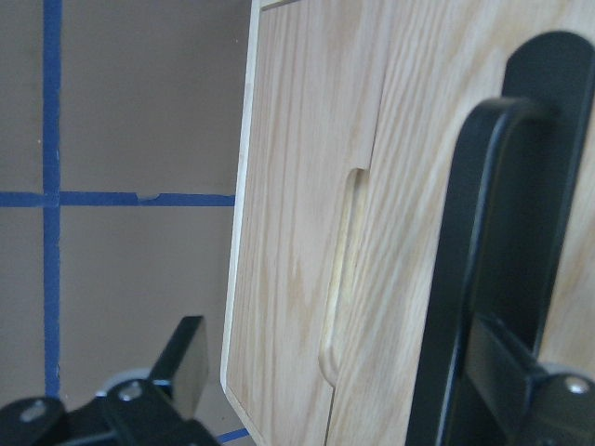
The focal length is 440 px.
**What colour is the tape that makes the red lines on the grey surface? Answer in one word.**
Blue

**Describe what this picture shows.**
A close view of a pale wooden piece with a recessed slot and a black handle on it, beside a grey surface marked with crossing blue lines, with dark gripper fingers at the bottom edge.

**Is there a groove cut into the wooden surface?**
Yes, a long rounded groove is cut into the wood.

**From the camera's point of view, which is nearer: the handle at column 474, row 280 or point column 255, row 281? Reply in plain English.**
Between the handle at column 474, row 280 and point column 255, row 281, the one closer to the camera is the handle at column 474, row 280.

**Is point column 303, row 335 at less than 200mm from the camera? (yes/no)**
No

